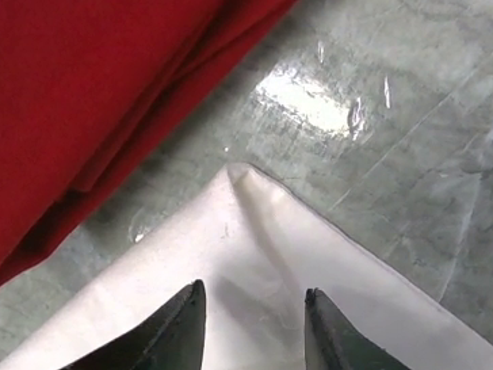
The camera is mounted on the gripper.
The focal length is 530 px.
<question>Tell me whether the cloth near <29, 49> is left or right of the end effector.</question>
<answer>Left</answer>
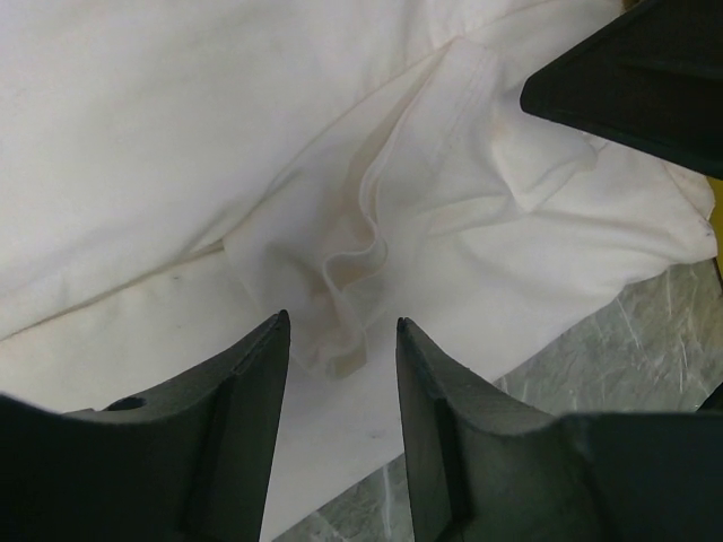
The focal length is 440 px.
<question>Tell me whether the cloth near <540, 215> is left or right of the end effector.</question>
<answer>Right</answer>
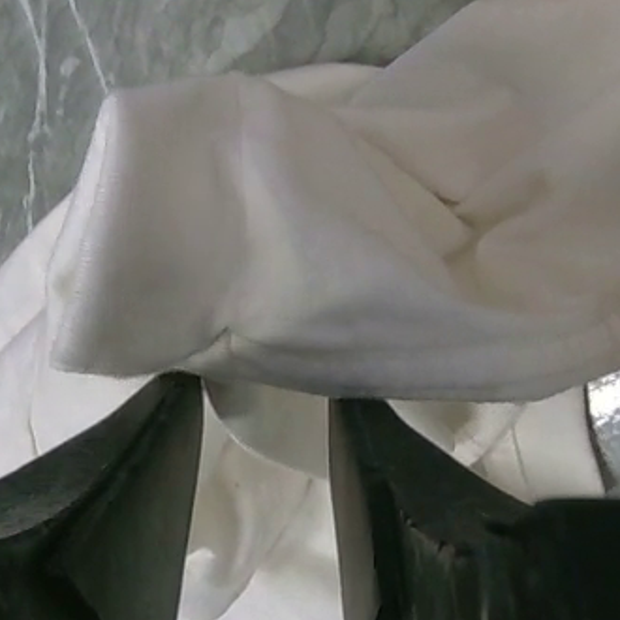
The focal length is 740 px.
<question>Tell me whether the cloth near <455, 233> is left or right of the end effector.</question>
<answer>Right</answer>
